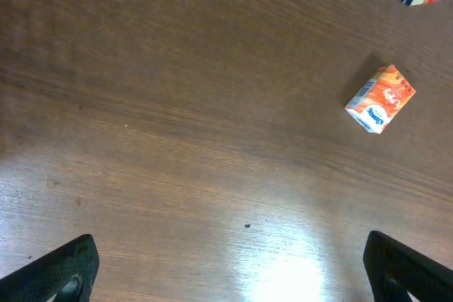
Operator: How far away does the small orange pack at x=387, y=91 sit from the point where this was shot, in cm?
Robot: 34.5 centimetres
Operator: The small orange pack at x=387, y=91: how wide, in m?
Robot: 0.055 metres
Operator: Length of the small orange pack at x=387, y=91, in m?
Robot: 0.080 metres
